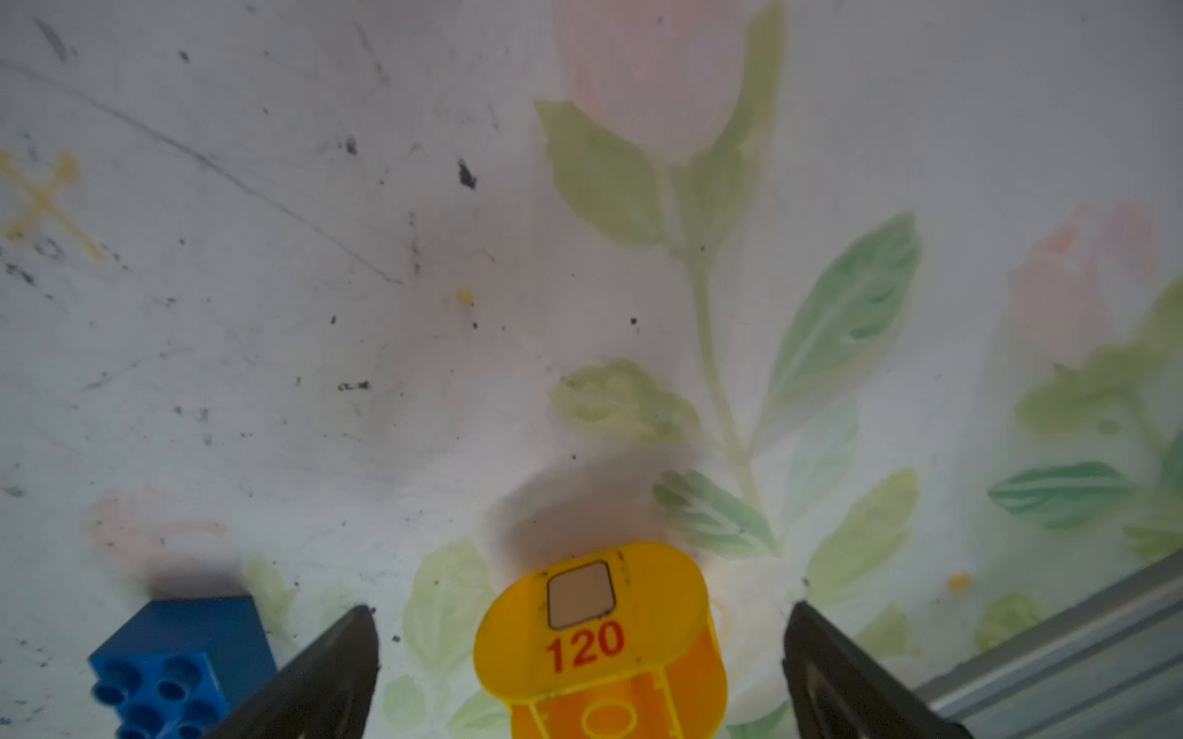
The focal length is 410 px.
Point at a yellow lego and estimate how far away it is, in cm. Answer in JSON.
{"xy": [597, 658], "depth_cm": 9.9}
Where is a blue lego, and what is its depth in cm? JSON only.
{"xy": [187, 660], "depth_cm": 11.6}
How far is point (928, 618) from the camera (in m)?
0.15
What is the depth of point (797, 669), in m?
0.09
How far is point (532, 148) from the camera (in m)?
0.10
